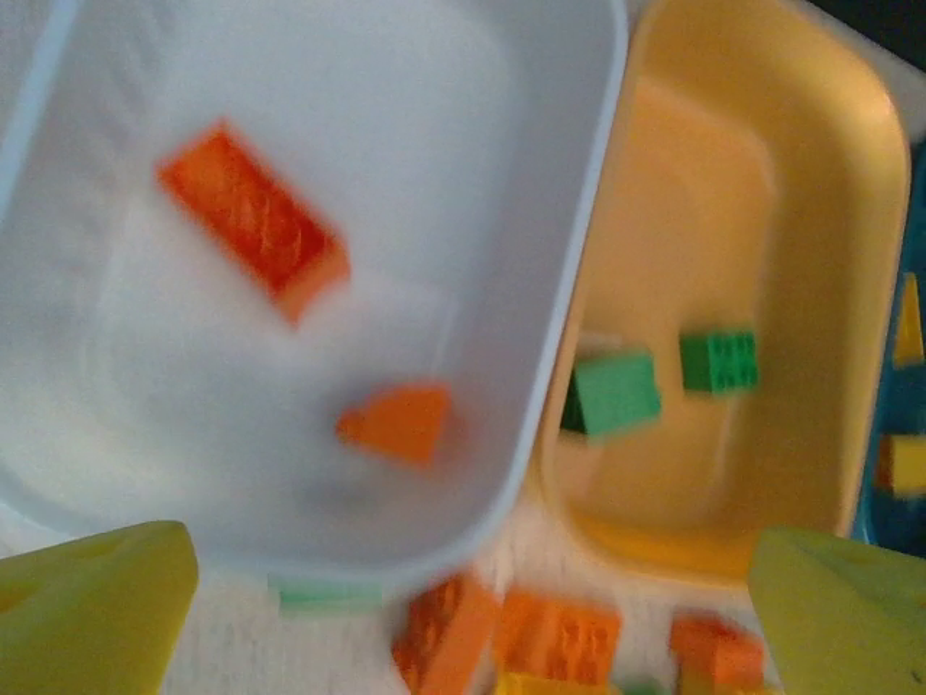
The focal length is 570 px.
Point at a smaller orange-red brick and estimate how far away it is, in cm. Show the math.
Position in the image: (398, 423)
Endpoints: (365, 403), (443, 430)
Span in the image = sqrt((443 - 365)^2 + (430 - 403)^2) = 83 px
True span ≈ 3.1 cm
Distance = focal length * true span / span in the image = 570 * 3.1 / 83 = 21.3 cm
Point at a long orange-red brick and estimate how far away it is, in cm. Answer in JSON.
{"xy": [253, 220], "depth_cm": 19.1}
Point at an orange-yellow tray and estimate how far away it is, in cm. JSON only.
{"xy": [810, 217], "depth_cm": 29.7}
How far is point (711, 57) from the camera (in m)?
0.261
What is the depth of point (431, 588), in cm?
23.2
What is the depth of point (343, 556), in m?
0.176
